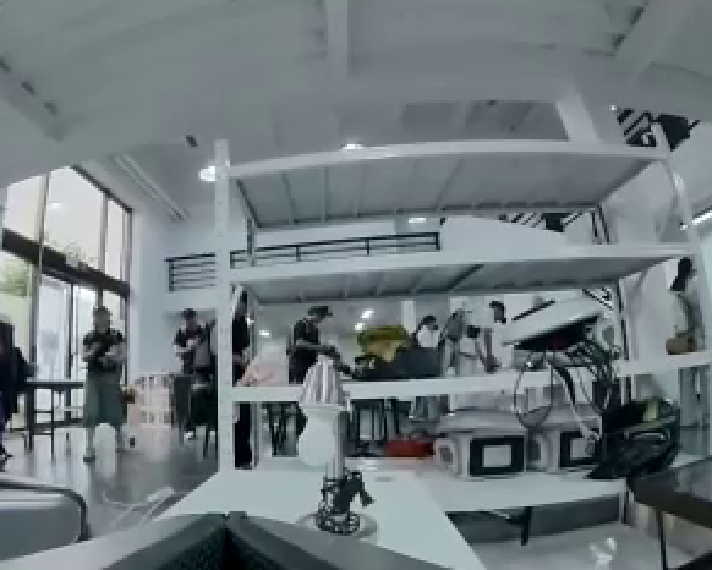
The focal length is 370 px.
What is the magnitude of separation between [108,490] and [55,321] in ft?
11.451

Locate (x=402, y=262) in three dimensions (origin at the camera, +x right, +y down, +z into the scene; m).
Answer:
(0.152, -0.072, 1.251)

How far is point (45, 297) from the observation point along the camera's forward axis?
3.797 metres

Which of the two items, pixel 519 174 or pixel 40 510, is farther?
pixel 519 174

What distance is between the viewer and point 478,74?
211.0 centimetres

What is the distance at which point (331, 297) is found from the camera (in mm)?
1771

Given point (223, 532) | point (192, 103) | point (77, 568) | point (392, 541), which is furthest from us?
point (192, 103)

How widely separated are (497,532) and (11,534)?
2.115 meters

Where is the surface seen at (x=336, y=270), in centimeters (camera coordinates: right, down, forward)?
(-6.2, -4.9, 123.3)

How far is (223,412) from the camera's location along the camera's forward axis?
1081 millimetres

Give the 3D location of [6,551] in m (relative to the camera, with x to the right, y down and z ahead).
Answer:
(-0.122, 0.101, 0.073)

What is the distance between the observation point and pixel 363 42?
2010mm

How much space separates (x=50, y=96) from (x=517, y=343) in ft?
9.302

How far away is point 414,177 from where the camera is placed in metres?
1.548

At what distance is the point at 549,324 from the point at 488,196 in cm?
76.5

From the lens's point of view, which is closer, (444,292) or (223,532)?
(223,532)

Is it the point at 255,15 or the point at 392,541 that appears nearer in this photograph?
the point at 392,541

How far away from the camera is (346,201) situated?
172.4 cm

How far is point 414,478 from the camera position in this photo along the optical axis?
0.981 metres

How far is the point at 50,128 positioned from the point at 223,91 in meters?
1.211

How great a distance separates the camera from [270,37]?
6.043ft

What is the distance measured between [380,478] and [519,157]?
1.250 m

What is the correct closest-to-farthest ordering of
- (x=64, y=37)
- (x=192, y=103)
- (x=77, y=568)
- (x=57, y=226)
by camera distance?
(x=77, y=568)
(x=64, y=37)
(x=192, y=103)
(x=57, y=226)
